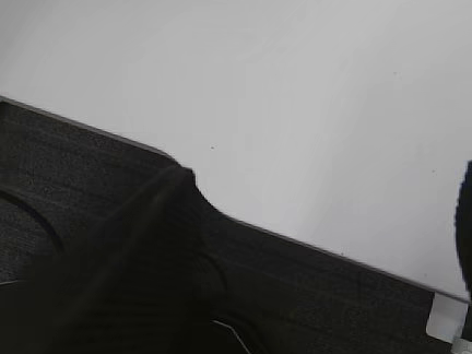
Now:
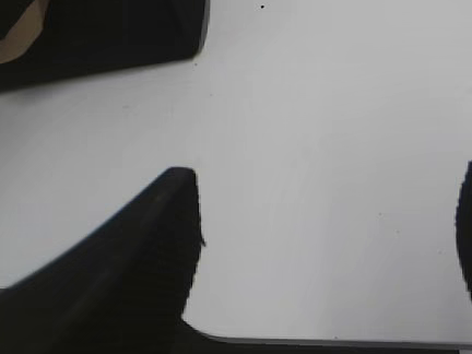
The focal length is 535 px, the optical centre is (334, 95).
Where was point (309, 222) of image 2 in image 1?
[345, 132]
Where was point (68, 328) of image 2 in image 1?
on the gripper
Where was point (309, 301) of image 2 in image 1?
[325, 208]
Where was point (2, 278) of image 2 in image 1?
[36, 95]
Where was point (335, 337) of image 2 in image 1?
[341, 249]
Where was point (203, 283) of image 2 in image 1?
[227, 159]
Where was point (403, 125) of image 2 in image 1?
[471, 60]
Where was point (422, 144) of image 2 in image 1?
out of view
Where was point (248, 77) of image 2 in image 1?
out of view
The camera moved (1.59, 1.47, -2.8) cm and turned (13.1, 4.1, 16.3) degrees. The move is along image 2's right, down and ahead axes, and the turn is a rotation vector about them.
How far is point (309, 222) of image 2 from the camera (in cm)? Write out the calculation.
Match in image 1: (345, 132)
Lens distortion: small
Corrected for the turn = (345, 132) rotated by (-13.1, -4.1, -16.3) degrees = (335, 258)
Disparity in y = 258 − 222 = 36 px
Pixels from centre = 258 − 95 = 163 px
Depth = (focal length × move down − pixels from centre × move ahead) / disparity = (535 × 1.47 − 163 × (-2.8)) / 36 = (786.45 − (-456.4)) / 36 = 1242.85 / 36 = 34.5 cm
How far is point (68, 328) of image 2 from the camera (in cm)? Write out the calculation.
Match in image 1: it moves with the camera, so can't triangulate
Depth ≈ 6.4 cm
